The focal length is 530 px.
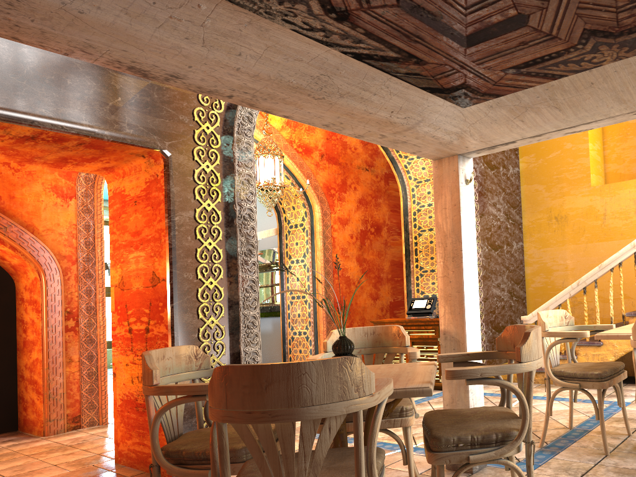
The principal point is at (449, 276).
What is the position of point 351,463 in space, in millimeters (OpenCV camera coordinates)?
(-395, 818, 2312)

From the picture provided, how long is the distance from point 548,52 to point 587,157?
21.7 ft

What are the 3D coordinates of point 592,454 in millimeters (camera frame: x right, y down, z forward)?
(1225, 1454, 4310)

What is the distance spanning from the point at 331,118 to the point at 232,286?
2339 mm

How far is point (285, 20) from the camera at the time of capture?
2195mm

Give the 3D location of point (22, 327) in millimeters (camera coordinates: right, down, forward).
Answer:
(-5276, 640, 6613)

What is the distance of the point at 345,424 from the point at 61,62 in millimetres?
3402

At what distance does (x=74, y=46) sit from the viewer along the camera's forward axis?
2.11 meters

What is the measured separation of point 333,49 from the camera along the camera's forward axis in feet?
8.14

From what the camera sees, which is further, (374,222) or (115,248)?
(374,222)

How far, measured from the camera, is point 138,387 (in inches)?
185

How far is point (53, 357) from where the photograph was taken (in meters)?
6.34

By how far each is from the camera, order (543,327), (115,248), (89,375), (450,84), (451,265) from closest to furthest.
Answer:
(450,84) → (451,265) → (543,327) → (115,248) → (89,375)

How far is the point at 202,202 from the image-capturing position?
462 centimetres

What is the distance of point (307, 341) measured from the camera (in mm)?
9957

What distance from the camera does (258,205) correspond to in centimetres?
1180

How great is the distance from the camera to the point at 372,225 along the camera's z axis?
1106 cm

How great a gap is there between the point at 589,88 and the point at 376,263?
8.38 meters

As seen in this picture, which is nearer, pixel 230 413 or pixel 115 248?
pixel 230 413

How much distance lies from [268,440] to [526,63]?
7.11 feet

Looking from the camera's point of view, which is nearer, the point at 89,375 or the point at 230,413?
the point at 230,413

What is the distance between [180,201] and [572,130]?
3247mm

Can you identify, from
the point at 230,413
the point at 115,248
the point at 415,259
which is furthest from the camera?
the point at 415,259
